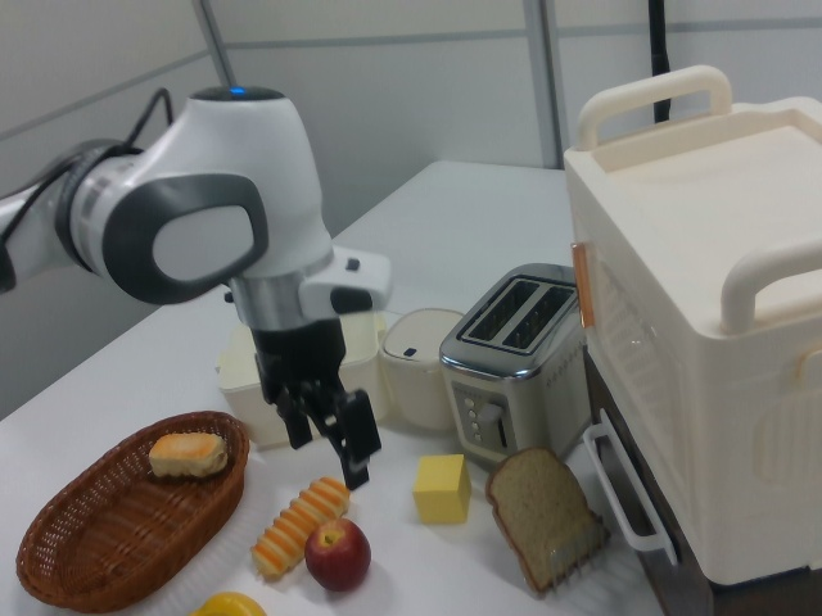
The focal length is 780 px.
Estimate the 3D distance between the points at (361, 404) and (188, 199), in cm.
22.4
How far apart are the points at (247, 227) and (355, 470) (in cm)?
24.7
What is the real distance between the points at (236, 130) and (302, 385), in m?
0.235
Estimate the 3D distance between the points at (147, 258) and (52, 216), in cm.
12.1
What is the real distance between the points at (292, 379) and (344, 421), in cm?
5.6
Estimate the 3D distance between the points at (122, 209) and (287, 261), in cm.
12.8
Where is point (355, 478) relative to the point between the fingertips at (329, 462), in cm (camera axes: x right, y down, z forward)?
2.7, 0.4, -4.8
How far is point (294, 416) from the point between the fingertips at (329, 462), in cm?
5.5
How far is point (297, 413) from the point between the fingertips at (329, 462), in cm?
5.6
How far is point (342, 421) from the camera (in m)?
0.638
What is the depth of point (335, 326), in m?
0.645
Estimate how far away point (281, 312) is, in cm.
60.2
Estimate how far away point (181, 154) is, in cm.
52.4
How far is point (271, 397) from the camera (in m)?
0.740
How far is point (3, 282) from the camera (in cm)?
56.7
